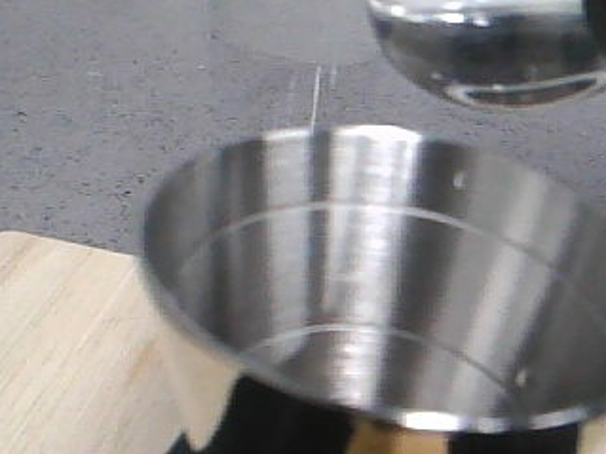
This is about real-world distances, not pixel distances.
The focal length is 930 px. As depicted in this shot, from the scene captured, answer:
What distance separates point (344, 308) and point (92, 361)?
190 millimetres

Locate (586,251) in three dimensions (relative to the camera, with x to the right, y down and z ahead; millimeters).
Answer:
(29, 3, 93)

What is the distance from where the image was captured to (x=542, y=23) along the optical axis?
11.0cm

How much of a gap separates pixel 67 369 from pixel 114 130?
0.645 feet

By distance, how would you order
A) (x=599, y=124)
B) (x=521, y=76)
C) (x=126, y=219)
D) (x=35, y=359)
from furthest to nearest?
(x=599, y=124) > (x=126, y=219) > (x=35, y=359) > (x=521, y=76)

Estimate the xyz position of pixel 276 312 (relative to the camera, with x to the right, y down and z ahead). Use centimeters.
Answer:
(-0.3, 1.0, 10.7)

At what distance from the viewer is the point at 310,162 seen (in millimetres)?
102

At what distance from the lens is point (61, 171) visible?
0.42m

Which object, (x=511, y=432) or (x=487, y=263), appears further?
(x=487, y=263)

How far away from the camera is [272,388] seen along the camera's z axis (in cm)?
6.7

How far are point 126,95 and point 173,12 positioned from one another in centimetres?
13.8

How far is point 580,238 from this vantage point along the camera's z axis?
0.308 ft

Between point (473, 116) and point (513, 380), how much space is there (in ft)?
1.42

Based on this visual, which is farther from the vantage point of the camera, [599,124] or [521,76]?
[599,124]

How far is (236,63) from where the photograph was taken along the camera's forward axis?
1.792ft

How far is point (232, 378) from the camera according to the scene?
0.225 feet

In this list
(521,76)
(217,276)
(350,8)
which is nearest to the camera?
(217,276)

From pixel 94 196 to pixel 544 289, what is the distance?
1.067 ft

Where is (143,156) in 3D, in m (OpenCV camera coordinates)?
(-0.073, -0.032, 0.436)

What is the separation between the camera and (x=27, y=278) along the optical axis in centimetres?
31.6

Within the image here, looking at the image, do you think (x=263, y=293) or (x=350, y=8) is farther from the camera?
(x=350, y=8)

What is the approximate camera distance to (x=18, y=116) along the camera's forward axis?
45.8 centimetres

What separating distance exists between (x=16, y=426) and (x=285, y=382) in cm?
21.2
